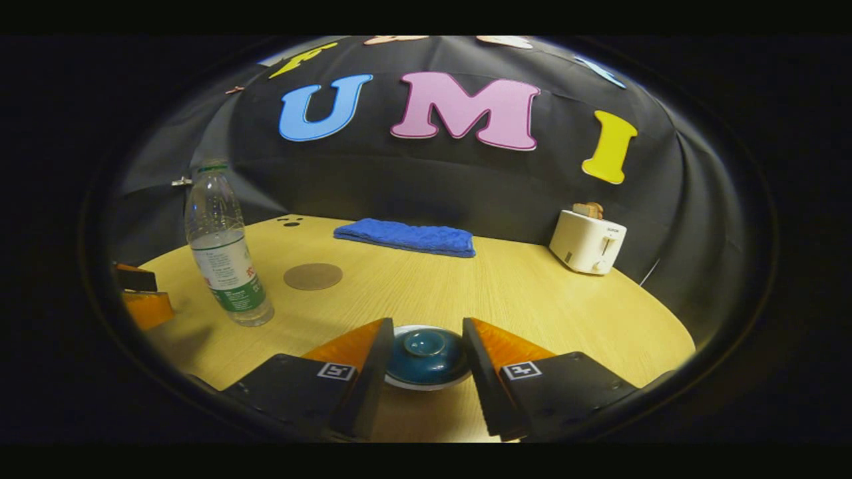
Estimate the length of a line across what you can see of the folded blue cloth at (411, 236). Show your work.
True size ≈ 36.7 cm
Endpoints: (337, 228), (473, 244)
Size in pixels = √((473 − 337)² + (244 − 228)²) = 137 px
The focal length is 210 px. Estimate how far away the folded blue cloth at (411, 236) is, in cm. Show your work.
Distance = focal length × true size / size in pixels = 210 × 36.7 / 137 = 56.3 cm
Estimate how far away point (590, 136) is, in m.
0.420
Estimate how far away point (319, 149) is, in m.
0.571
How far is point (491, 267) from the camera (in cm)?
45.4
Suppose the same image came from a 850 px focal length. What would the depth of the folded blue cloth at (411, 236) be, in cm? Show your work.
Distance = focal length × true size / size in pixels = 850 × 36.7 / 137 = 227.7 cm
